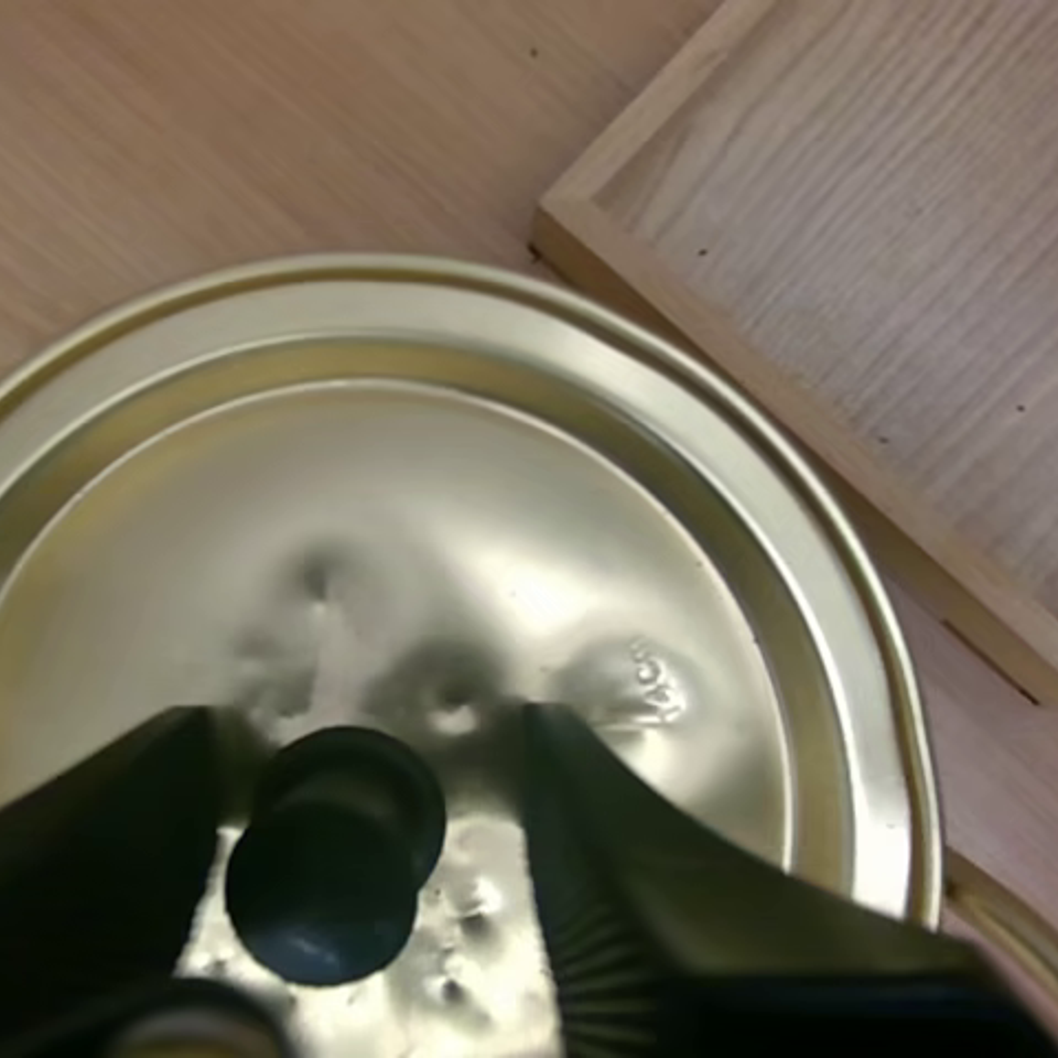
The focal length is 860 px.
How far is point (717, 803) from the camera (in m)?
0.130
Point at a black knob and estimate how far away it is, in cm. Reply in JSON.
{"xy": [336, 856], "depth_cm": 10.4}
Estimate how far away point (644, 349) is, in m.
0.129
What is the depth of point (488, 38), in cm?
20.4
